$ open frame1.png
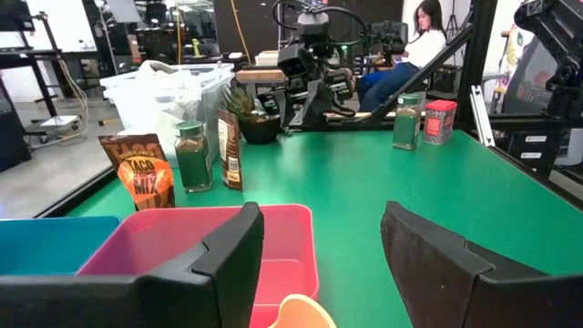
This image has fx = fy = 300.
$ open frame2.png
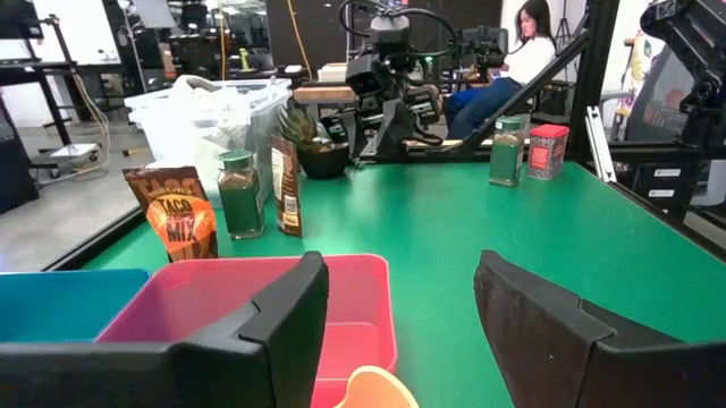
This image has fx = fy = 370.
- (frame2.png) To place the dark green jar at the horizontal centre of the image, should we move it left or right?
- right
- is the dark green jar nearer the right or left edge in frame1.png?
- left
